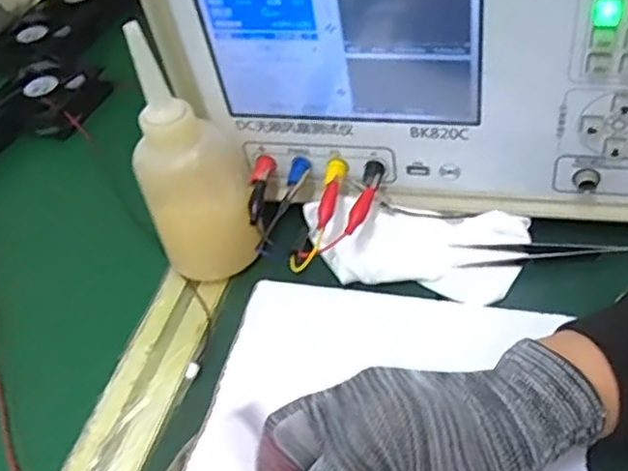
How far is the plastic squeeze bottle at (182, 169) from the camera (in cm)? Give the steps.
Endpoints: (129, 21), (227, 280)
Physical size: about 16.4 cm
Size in pixels = sqrt((227 - 129)^2 + (280 - 21)^2) = 277 px
Focal length: about 630 px
Depth = focal length * physical size / size in pixels = 630 * 16.4 / 277 = 37.3 cm
